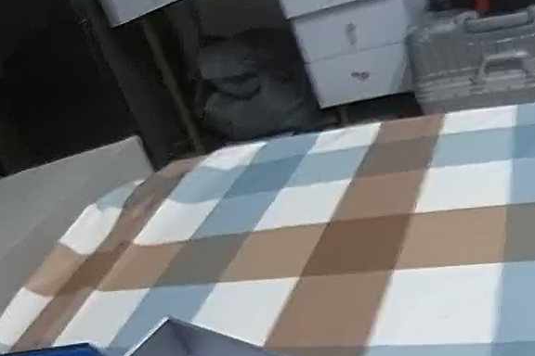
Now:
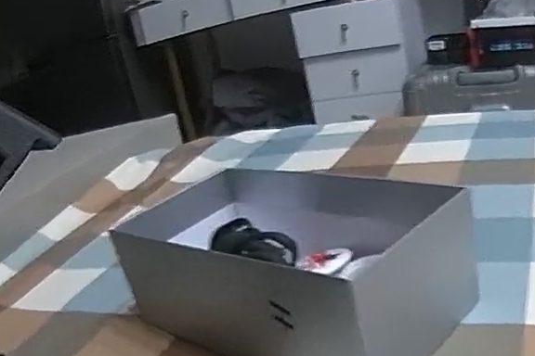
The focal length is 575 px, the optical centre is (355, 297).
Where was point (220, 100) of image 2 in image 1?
[209, 72]
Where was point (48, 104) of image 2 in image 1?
[32, 97]
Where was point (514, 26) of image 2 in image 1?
out of view
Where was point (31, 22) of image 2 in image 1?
out of view
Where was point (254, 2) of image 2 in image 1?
out of view
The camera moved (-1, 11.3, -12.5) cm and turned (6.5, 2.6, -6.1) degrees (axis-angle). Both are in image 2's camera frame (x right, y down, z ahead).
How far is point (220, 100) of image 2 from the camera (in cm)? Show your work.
Same point in image 1: (209, 72)
Lens distortion: too large to triangulate
Depth ≈ 201.5 cm
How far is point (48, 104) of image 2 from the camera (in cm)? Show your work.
Same point in image 1: (32, 97)
Lens distortion: too large to triangulate
Depth ≈ 205.8 cm
